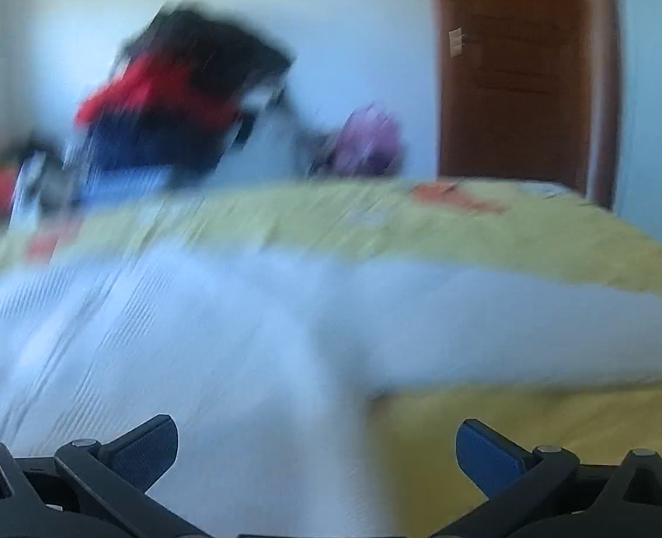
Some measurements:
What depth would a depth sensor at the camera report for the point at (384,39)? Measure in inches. That's 81.2 inches.
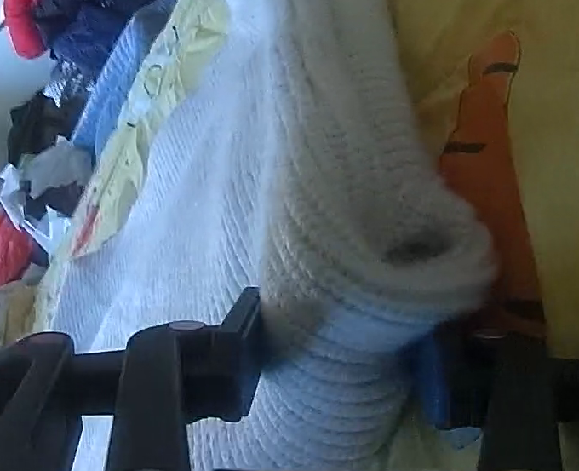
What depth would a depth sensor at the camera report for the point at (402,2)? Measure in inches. That's 8.1 inches.
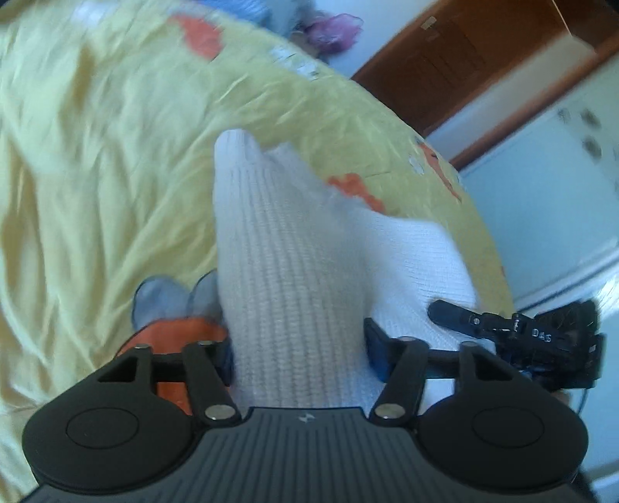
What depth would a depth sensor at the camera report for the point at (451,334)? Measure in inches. That's 8.0 inches.
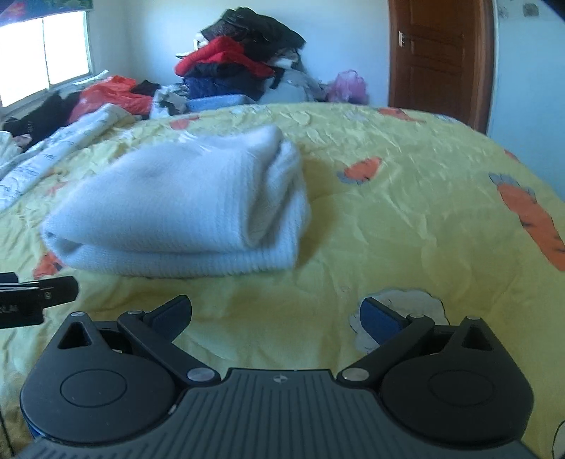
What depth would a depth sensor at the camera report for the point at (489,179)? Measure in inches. That's 12.2 inches.
